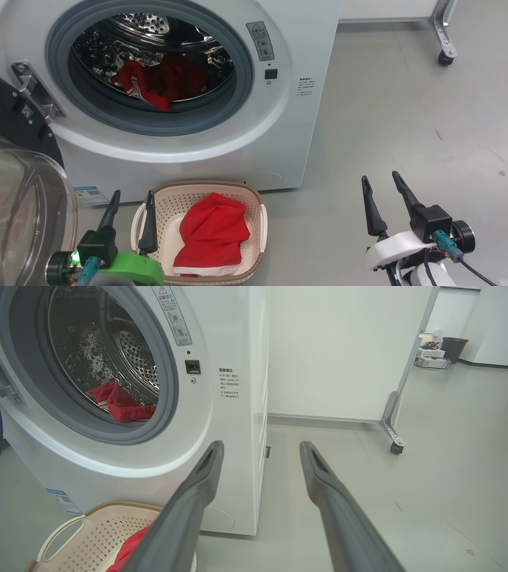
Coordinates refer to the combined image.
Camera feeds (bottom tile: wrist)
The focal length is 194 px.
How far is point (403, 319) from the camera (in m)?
0.736
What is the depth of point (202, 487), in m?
0.081
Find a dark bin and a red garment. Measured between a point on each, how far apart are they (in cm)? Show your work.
Dark bin: at (454, 349), depth ≈ 243.4 cm
Red garment: at (119, 405), depth ≈ 45.0 cm
Gap across the image ≈ 322.1 cm
Depth gap = 243.4 - 45.0 = 198.4 cm
Total distance = √(gap across the image² + depth gap²) = √(322.1² + 198.4²) = 378.3 cm
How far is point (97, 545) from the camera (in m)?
0.460
